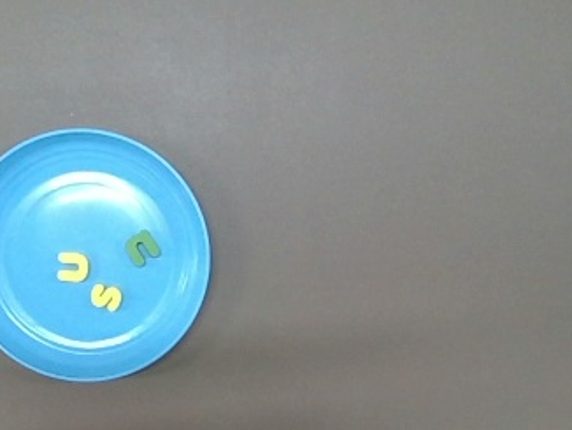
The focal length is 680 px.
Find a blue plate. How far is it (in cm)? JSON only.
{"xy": [83, 244], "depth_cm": 54.7}
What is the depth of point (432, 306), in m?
0.567
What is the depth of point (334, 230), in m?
0.555
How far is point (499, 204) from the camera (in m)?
0.553
